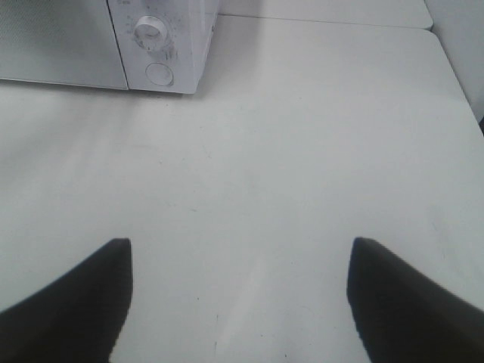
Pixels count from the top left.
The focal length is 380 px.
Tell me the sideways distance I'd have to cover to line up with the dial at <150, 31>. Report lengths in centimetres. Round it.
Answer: About 10 centimetres left, I think.
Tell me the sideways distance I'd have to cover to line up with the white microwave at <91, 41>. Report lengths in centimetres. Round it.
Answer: About 18 centimetres left, I think.
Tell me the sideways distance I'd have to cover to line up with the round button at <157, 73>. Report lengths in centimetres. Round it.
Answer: About 10 centimetres left, I think.
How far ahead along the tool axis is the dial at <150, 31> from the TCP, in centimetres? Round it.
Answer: 36 centimetres ahead.
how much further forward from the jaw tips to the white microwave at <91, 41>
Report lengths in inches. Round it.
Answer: 16 inches ahead.
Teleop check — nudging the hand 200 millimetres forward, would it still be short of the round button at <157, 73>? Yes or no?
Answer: yes
